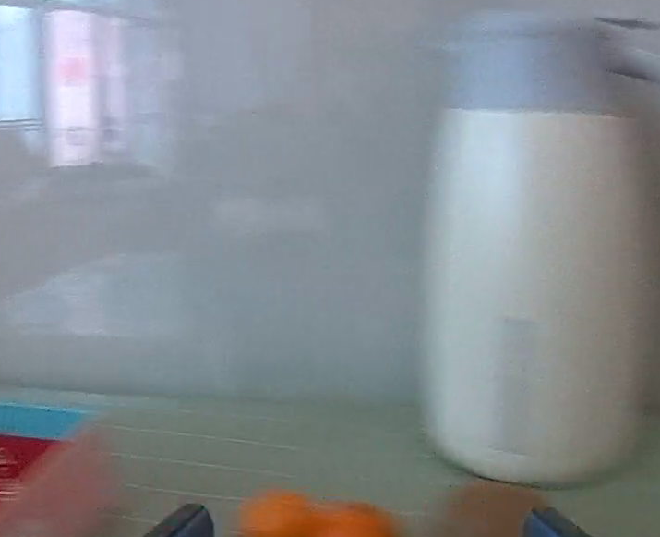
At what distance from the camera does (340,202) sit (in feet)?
1.67

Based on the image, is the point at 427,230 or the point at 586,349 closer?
the point at 586,349

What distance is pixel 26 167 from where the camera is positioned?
0.58 meters

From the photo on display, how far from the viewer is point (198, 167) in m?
0.53

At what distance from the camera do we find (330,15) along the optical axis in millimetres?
486

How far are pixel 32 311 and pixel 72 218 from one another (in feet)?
0.33

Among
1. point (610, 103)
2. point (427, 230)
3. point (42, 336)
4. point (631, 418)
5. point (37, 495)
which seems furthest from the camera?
point (42, 336)

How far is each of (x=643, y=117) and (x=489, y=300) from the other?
0.20 metres

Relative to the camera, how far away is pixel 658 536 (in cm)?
31.0

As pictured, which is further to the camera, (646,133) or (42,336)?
(42,336)

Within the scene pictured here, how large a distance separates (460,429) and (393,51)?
0.877 ft

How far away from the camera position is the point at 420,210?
49.4 cm

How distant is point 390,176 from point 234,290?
153mm

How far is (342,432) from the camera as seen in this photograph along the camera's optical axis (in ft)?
1.52

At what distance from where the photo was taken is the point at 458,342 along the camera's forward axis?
1.258 feet

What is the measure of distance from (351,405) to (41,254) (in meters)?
0.31

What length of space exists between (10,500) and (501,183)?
290mm

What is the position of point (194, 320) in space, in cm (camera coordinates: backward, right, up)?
(-55.8, -11.1, -4.1)

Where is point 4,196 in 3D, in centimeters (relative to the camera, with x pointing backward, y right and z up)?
(-58.9, -30.1, 7.4)

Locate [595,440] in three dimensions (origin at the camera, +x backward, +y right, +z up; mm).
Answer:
(-366, 152, -96)

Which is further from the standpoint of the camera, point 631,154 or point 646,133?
point 646,133

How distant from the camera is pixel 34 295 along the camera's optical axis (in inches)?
23.56

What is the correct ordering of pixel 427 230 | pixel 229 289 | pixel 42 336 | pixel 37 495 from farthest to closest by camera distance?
pixel 42 336
pixel 229 289
pixel 427 230
pixel 37 495
